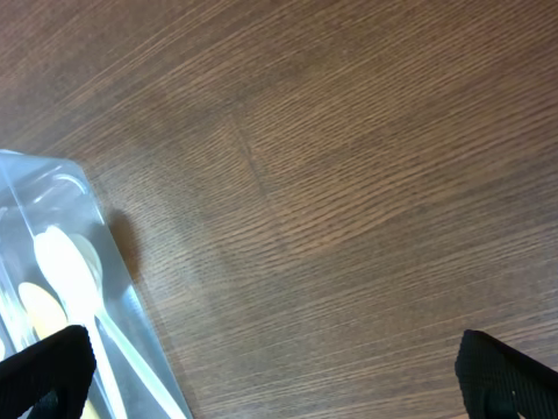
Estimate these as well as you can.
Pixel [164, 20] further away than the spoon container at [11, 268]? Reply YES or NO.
NO.
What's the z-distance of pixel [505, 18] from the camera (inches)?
7.7 inches.
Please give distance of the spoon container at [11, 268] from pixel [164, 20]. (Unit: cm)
22.5 centimetres.
